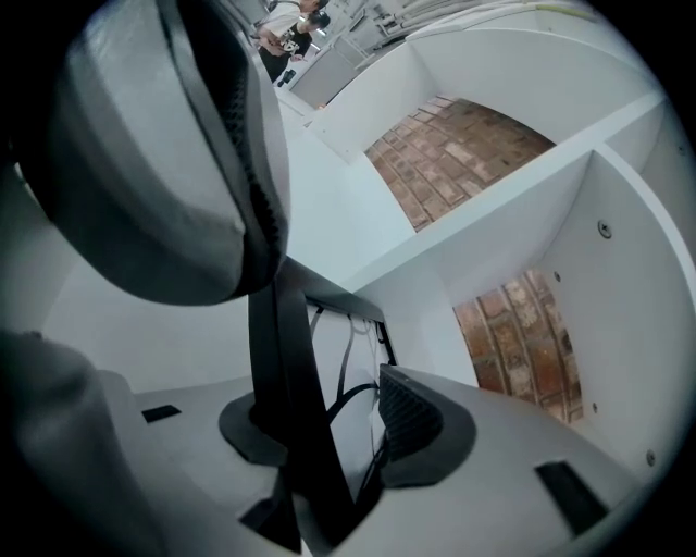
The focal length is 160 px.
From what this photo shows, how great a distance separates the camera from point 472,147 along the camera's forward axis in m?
0.349

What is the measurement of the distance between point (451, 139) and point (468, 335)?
61.7cm

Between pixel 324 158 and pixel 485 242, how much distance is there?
0.577 metres

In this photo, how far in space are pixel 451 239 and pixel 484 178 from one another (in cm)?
45.4

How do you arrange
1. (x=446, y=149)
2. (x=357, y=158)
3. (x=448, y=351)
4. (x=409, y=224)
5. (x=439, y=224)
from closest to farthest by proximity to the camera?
(x=439, y=224) → (x=448, y=351) → (x=409, y=224) → (x=446, y=149) → (x=357, y=158)

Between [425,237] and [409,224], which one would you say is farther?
[409,224]

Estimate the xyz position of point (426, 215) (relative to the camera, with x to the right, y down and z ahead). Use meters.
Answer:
(0.231, -0.185, 0.438)

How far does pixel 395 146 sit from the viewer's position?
60.1 cm

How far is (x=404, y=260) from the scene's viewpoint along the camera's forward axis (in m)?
0.103

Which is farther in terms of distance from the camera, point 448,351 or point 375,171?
point 375,171

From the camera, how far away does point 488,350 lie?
0.250 m

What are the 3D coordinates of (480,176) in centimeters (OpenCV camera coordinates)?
(36.0, -27.9, 33.2)

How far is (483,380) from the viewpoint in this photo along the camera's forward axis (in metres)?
0.240

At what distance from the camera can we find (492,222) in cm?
7.7

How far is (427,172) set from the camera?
18.09 inches

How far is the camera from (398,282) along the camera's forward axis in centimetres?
12.7

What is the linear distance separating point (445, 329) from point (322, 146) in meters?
0.706
